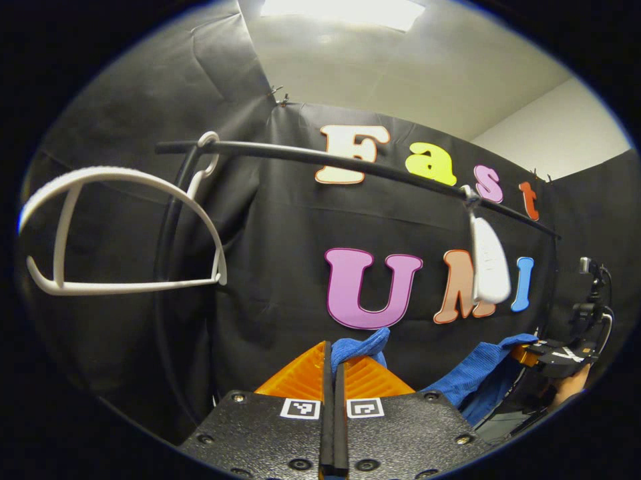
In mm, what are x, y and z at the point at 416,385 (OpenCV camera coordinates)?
(340, 600, 541)

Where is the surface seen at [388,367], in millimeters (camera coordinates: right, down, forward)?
(220, 483, 568)

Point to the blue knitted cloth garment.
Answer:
(475, 377)

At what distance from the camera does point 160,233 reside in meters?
0.17

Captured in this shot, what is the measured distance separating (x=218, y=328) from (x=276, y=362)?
214mm

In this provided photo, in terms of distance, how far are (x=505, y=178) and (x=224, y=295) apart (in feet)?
4.42

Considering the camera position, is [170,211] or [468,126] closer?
[170,211]

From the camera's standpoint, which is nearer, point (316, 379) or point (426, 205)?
point (316, 379)

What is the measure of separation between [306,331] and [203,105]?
75.8cm

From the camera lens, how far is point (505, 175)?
740mm

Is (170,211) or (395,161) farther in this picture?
(395,161)

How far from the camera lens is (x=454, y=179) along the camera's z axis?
2.308 feet

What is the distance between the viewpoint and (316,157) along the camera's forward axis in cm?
21.3

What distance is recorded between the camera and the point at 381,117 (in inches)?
30.47

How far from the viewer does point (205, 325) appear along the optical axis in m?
0.53

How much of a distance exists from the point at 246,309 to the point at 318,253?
0.30 meters

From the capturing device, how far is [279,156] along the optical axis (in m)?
0.21

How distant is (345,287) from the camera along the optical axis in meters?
0.63
